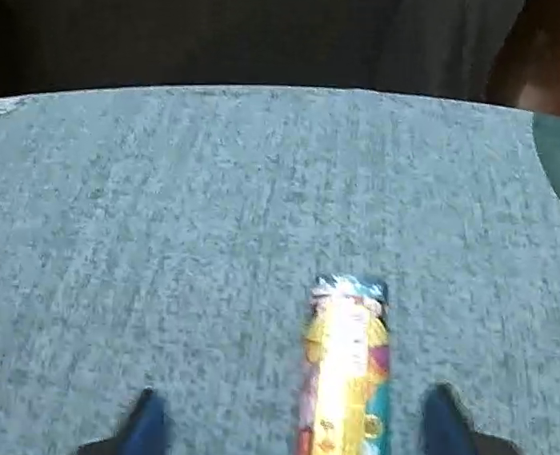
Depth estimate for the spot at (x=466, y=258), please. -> 0.152 meters.
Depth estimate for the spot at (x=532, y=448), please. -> 0.109 meters.
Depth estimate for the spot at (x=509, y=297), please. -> 0.141 meters.
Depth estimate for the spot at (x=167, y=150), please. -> 0.194 meters.
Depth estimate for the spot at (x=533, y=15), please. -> 1.481 meters.
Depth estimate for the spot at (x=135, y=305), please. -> 0.146 meters.
